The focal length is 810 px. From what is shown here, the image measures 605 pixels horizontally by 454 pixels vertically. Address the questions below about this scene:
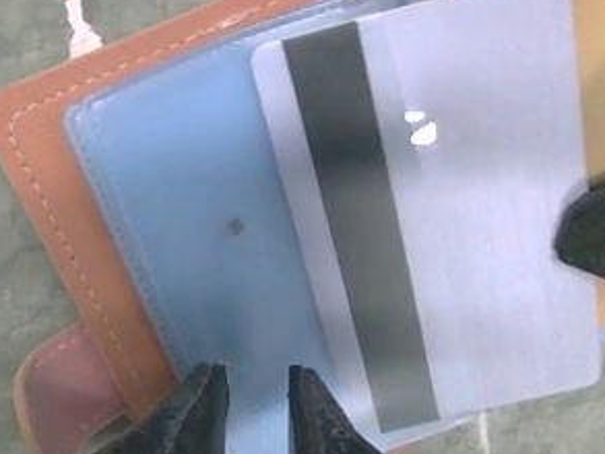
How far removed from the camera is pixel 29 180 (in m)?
0.135

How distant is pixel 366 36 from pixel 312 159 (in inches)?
0.89

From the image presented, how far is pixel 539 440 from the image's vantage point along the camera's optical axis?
201mm

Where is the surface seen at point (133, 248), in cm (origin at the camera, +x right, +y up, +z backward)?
(-3.0, -0.4, -14.2)

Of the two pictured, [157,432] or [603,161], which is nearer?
[157,432]

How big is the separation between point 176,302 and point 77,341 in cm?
1.9

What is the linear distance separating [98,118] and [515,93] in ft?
0.243

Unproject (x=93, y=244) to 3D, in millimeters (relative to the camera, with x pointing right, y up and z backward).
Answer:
(-36, -3, -140)

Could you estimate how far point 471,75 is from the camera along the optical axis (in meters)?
0.142

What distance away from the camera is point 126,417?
0.500ft

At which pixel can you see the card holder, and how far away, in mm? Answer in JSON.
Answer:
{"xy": [42, 151], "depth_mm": 134}

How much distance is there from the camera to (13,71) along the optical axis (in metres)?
0.130

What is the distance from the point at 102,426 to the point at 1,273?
0.036 m

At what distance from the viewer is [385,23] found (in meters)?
0.137

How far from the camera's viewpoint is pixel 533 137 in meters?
0.153

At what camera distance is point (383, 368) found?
0.533 ft

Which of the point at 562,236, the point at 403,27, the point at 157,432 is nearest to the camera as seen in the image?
the point at 157,432

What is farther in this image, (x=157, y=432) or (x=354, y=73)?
(x=354, y=73)

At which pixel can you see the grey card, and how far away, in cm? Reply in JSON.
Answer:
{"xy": [475, 203], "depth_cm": 15.1}
